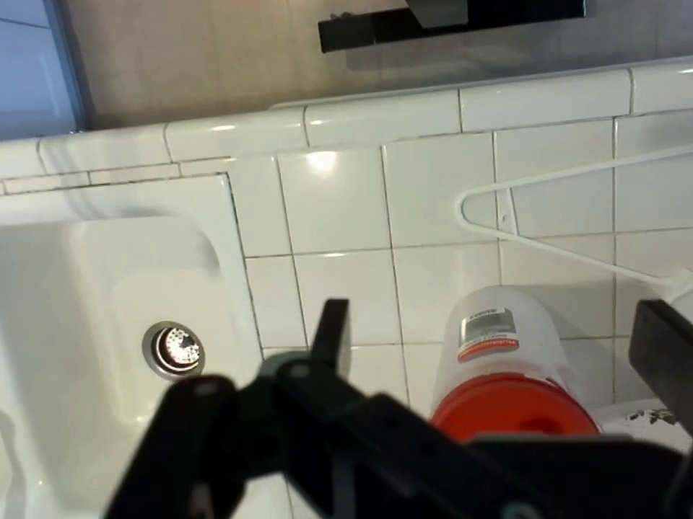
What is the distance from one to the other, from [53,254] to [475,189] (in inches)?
26.76

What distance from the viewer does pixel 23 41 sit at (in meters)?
1.608

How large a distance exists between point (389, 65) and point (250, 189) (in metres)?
1.068

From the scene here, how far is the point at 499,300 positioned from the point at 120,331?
0.684 m

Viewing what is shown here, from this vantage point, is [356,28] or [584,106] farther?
[356,28]

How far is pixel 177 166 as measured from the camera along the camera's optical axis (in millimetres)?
593

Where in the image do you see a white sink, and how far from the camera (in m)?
[147,295], 0.895 m

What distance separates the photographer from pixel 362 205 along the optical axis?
0.552 metres

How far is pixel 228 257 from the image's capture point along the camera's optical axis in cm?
61.1

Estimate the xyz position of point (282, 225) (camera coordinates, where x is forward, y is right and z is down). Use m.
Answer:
(0.582, -0.068, -0.036)

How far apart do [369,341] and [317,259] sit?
110mm

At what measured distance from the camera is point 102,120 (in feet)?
5.900

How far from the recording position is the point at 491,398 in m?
0.326

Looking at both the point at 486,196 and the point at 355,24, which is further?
the point at 355,24

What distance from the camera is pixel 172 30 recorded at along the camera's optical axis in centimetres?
164.7

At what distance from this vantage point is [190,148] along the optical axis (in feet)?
1.913

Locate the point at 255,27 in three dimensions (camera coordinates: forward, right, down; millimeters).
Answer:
(1584, -265, -681)

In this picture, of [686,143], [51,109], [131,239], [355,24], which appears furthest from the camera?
[51,109]
